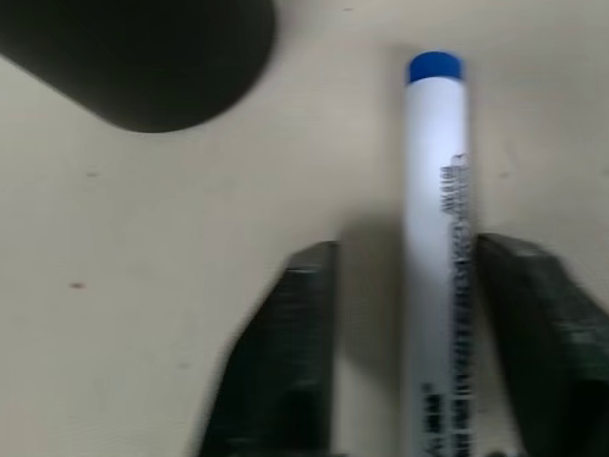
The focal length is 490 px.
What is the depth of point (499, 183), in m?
0.112
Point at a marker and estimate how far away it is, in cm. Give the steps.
Location: (438, 324)
Edge pixels: (405, 272), (468, 271)
Apparent size = sqrt((468 - 405)^2 + (272 - 271)^2) = 63 px
True size: about 1.3 cm
Distance = focal length * true size / apparent size = 490 * 1.3 / 63 = 10.1 cm
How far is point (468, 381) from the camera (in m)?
0.095
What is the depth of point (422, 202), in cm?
10.2
